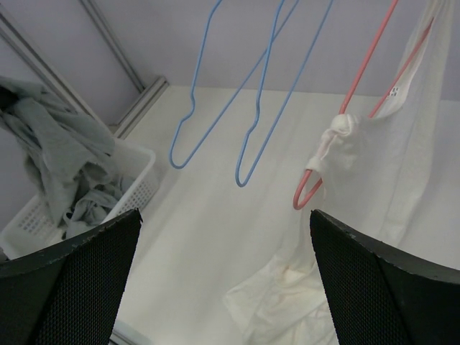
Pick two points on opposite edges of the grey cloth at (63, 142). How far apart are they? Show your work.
Actual size ≈ 17.1 cm
Endpoints: (24, 164), (98, 123)
Apparent size = √((98 − 24)² + (164 − 123)²) = 85 px
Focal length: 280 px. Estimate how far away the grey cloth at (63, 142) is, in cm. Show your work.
Distance from the camera = focal length × actual size ÷ apparent size = 280 × 17.1 ÷ 85 = 56.3 cm
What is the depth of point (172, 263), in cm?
59.5
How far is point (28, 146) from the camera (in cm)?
53.4
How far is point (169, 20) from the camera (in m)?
0.792
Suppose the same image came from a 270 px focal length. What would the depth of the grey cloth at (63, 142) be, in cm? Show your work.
Distance from the camera = focal length × actual size ÷ apparent size = 270 × 17.1 ÷ 85 = 54.3 cm
